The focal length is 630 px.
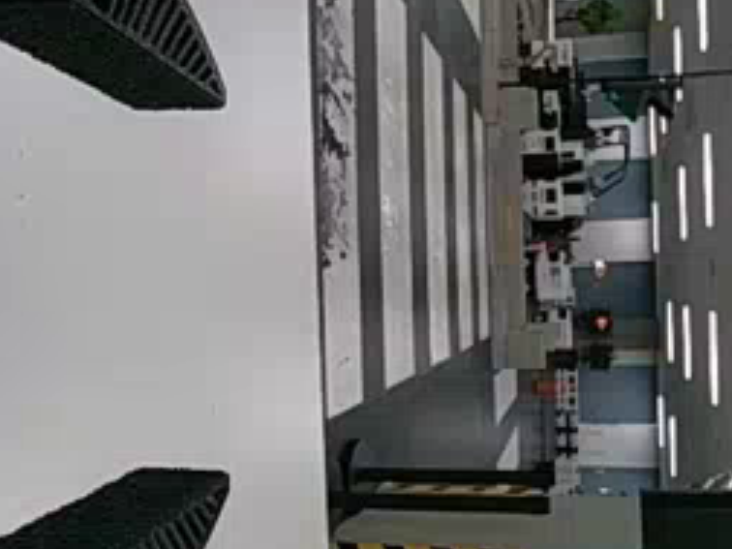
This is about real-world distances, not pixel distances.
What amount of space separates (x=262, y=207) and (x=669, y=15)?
1057.3 cm

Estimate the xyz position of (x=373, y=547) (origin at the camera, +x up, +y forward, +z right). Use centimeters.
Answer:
(-105.5, 243.2, 3.3)

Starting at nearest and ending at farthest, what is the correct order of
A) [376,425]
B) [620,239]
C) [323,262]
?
1. [323,262]
2. [376,425]
3. [620,239]

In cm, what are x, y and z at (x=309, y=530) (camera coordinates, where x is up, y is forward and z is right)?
(-28.0, 70.0, -6.0)

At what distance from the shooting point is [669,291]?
967.4cm

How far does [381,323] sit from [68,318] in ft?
9.454

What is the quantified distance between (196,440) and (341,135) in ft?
7.925

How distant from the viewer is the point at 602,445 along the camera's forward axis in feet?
33.584

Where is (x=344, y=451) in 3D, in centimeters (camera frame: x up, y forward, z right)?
(-76.8, 275.7, -8.6)

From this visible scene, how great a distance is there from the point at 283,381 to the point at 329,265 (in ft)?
6.583

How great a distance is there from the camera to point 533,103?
6.589 meters

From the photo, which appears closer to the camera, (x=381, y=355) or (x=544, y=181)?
(x=381, y=355)

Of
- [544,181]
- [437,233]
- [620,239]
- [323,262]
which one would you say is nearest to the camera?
[323,262]

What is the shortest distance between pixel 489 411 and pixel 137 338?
20.304ft

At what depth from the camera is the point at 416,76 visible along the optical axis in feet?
13.218

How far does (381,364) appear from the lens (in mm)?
3253

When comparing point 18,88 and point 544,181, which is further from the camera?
point 544,181

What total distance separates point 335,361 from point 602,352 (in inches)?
342.66

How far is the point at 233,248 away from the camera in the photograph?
58.5cm

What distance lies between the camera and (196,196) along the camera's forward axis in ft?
1.761

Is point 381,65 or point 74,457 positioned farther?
point 381,65

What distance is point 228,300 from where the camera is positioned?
0.574 meters

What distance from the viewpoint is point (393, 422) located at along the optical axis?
3.397 metres
